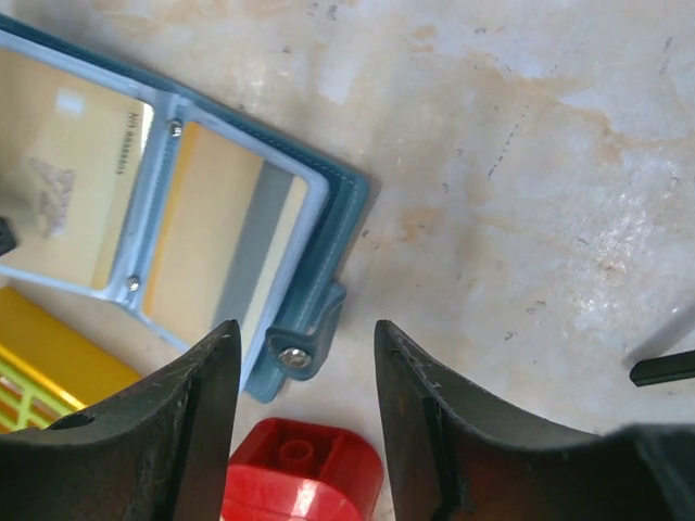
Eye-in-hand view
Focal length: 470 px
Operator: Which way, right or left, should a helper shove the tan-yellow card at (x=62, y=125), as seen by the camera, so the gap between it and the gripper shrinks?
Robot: right
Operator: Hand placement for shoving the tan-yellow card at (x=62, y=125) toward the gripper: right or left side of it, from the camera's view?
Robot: left
